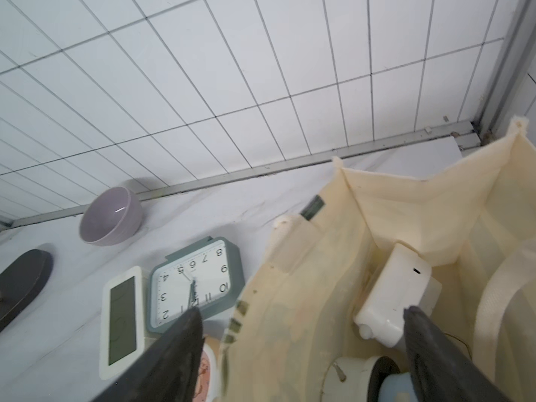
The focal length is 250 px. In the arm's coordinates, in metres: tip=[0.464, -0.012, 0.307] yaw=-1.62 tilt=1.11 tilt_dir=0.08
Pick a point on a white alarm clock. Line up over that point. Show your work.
White alarm clock: pixel (397, 295)
Spot straight below the gripper: (354, 352)
Gap right in the image ≈ 0.046 m
Gap up in the image ≈ 0.039 m
Image right, in the arm's axes = (cos(yaw), sin(yaw)) = (cos(-1.62), sin(-1.62)) = (-0.049, -0.999)
Image up, in the arm's axes = (-sin(yaw), cos(yaw)) = (0.999, -0.049)
Move = gap right × image right + gap up × image up = 0.046 × (-0.049, -0.999) + 0.039 × (0.999, -0.049) = (0.037, -0.048) m
New position = tip + move = (0.464, -0.012) + (0.037, -0.048) = (0.501, -0.060) m
Distance to move = √(0.037² + (-0.048)²) = 0.061 m
Lined up already (within 0.02 m)? 0.061 ≥ 0.02, so no
